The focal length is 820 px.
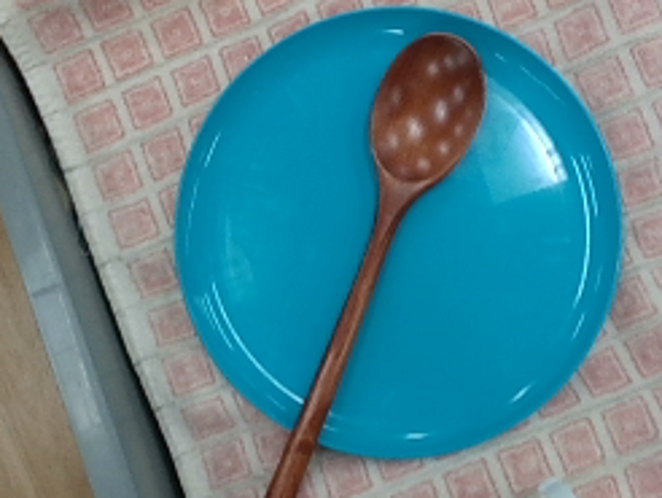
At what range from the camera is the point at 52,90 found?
1.136 feet

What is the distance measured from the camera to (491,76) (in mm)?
337

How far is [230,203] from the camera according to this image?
337 millimetres

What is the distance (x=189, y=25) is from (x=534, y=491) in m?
0.235

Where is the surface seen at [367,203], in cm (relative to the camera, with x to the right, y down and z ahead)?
(1.5, -1.9, 33.6)

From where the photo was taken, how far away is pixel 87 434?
306 mm

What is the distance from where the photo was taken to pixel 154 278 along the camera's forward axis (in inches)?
13.42

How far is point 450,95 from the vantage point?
314mm

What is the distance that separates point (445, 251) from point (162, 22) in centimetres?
15.2

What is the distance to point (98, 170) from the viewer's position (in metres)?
0.345

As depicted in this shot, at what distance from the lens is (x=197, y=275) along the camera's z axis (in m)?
0.333

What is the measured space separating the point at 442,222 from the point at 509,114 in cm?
5.1

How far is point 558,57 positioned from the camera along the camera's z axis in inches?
13.44

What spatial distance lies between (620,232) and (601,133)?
0.043 metres

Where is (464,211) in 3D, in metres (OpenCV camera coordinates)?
(0.054, -0.015, 0.335)

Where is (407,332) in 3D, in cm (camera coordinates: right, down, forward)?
(3.1, 3.4, 33.1)

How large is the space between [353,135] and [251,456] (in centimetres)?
13.8

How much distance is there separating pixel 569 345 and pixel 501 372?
0.028 m
